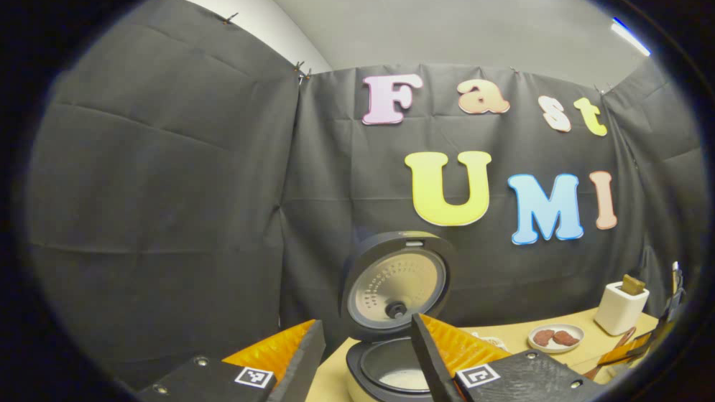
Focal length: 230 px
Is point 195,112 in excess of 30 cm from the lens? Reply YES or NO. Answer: YES
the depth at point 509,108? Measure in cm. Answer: 83.6 cm
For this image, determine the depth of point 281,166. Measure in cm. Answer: 100.0 cm
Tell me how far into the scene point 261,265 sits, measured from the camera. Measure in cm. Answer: 80.5 cm
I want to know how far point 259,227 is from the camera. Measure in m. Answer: 0.836 m
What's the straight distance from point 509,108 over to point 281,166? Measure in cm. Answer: 113.0 cm
